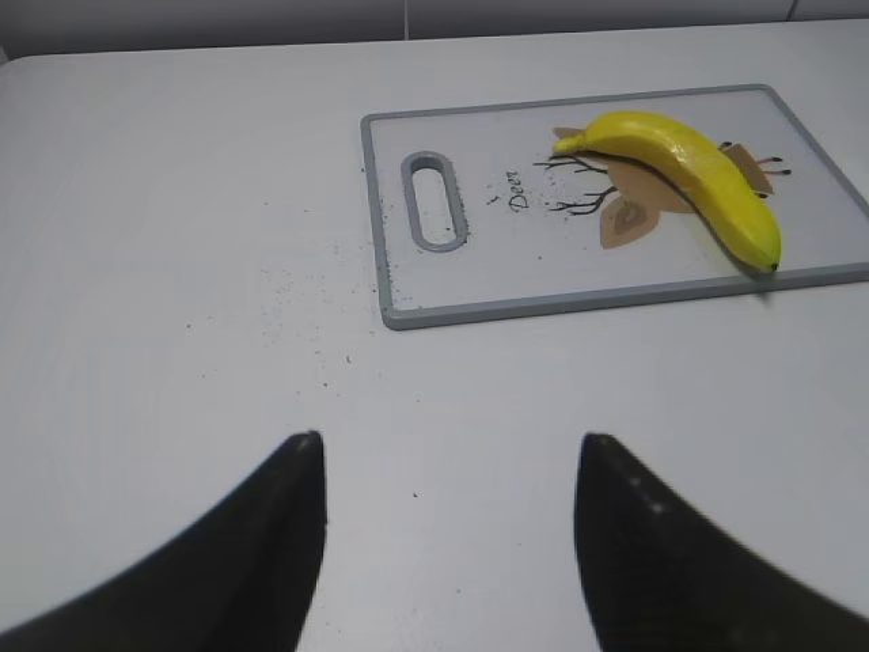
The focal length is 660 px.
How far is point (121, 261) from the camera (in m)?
0.46
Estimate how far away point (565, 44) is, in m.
0.64
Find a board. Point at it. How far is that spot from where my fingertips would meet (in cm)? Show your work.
Where the fingertips would meet: at (450, 486), depth: about 12.0 cm
Board: at (496, 245), depth: about 46.6 cm
Ahead = object depth - fingertip depth = 46.6 - 12.0 = 34.6 cm
Right of the fingertips: about 3.8 cm
Down from the fingertips: about -7.5 cm
Distance = sqrt(ahead^2 + right^2 + down^2) = sqrt(34.6^2 + 3.8^2 + (-7.5)^2) = 35.6 cm
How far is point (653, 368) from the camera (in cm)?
40.9
